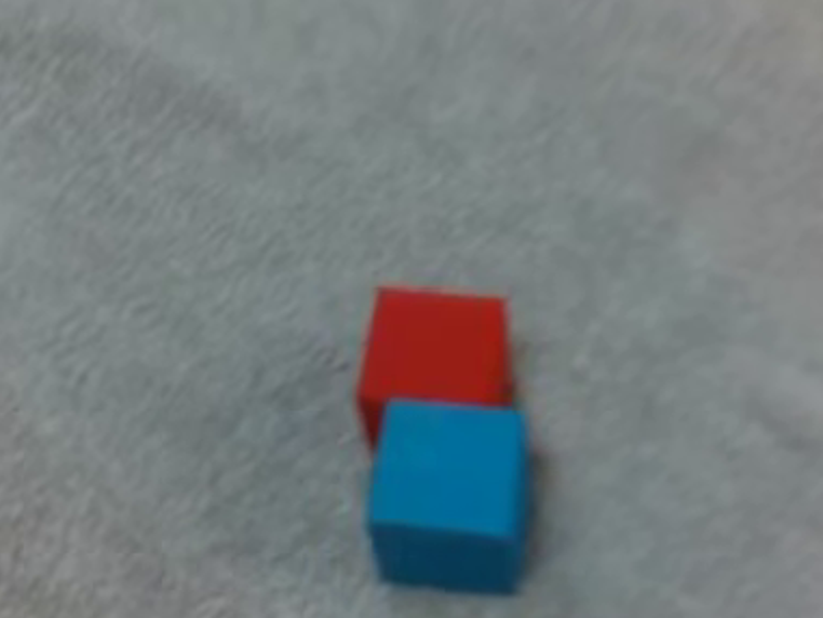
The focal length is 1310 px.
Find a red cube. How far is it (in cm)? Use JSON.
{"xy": [435, 348], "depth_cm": 35.3}
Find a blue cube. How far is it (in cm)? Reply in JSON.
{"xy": [448, 493], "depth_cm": 33.7}
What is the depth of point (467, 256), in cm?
43.4
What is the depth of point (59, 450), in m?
0.405
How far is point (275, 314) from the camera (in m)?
0.427
